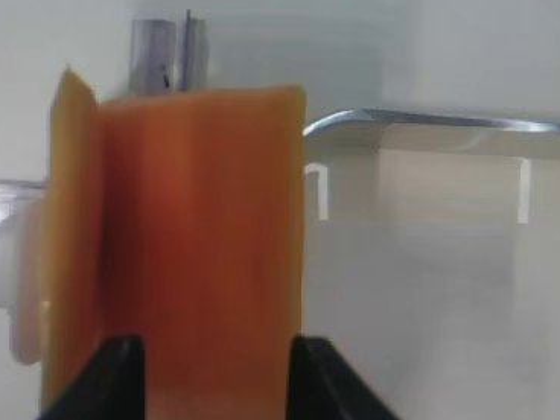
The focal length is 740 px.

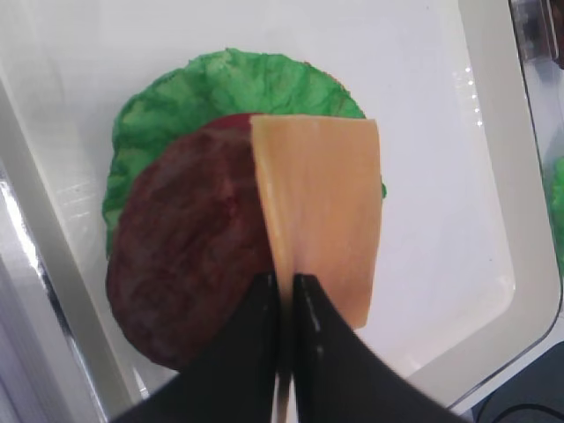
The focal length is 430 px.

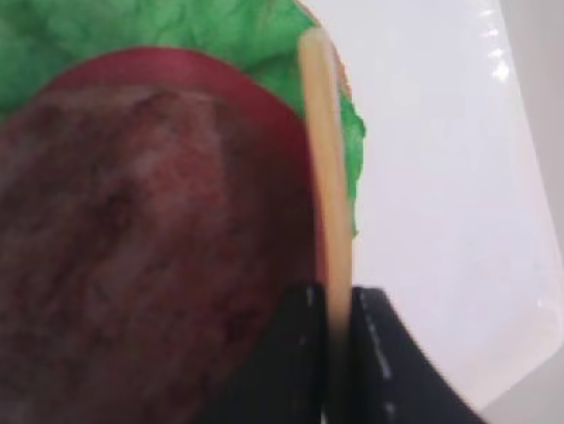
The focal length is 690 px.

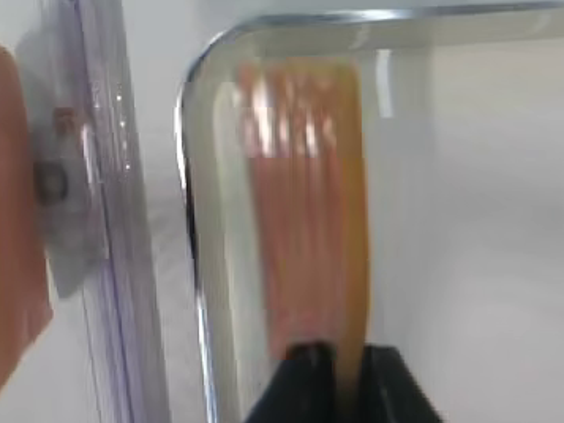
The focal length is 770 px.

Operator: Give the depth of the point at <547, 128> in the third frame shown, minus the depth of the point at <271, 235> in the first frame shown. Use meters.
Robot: 0.120 metres
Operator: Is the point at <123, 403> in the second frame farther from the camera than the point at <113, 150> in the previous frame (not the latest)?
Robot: yes
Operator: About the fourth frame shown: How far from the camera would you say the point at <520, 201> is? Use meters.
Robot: about 0.261 metres
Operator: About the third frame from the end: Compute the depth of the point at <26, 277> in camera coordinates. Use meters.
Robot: about 0.162 metres
